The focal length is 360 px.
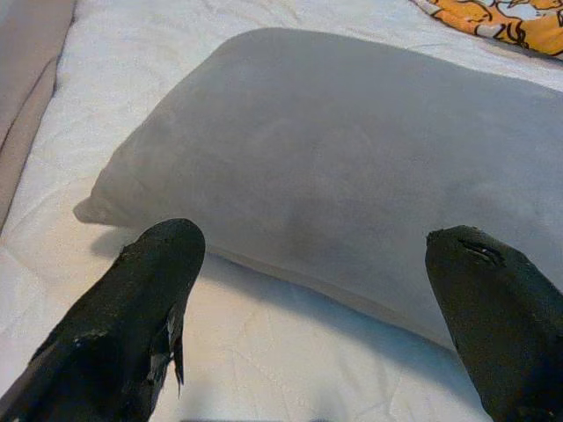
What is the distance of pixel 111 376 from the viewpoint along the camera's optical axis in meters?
0.060

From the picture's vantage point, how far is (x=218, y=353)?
0.260 meters

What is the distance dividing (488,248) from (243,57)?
0.793 ft

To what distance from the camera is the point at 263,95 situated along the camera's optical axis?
23.4 cm

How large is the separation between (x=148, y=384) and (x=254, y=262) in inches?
5.93

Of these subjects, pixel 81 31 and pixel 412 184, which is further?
pixel 81 31

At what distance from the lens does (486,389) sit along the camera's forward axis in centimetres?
7.3

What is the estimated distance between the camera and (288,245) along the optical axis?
0.201 metres

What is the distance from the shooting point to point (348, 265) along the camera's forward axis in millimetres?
192

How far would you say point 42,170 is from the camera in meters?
0.378

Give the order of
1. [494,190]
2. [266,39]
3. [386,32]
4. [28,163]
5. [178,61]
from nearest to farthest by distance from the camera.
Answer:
[494,190], [266,39], [28,163], [178,61], [386,32]

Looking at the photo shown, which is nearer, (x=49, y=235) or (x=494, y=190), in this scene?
(x=494, y=190)

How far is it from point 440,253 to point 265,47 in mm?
242

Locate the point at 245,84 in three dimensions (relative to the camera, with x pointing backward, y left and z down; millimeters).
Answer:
(-244, 27, -87)

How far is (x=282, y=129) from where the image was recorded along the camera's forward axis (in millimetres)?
212

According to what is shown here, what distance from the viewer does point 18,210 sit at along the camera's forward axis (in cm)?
33.7

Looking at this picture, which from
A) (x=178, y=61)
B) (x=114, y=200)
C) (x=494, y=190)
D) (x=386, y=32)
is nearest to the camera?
(x=494, y=190)

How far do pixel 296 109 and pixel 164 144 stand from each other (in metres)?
0.087

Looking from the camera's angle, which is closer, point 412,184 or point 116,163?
point 412,184

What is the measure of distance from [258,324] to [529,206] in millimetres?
193

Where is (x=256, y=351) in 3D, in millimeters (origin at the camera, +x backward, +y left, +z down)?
(-264, 21, 100)

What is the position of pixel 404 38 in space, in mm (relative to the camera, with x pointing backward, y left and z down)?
(-662, -218, -322)

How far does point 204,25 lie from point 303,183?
23.20 inches
